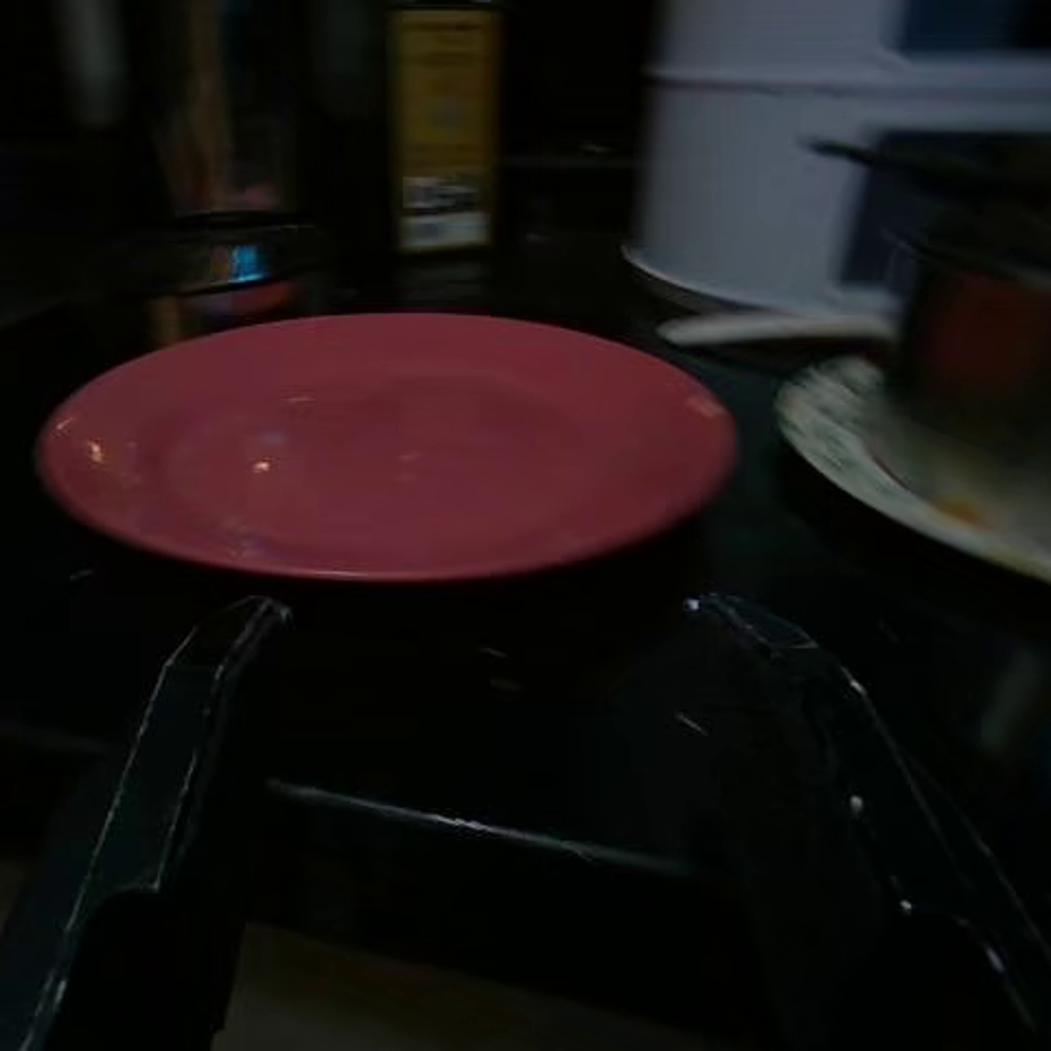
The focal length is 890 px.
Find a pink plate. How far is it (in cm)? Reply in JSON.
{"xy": [364, 447], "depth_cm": 29.4}
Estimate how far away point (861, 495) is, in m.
0.255
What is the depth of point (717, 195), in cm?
43.7
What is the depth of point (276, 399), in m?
0.332
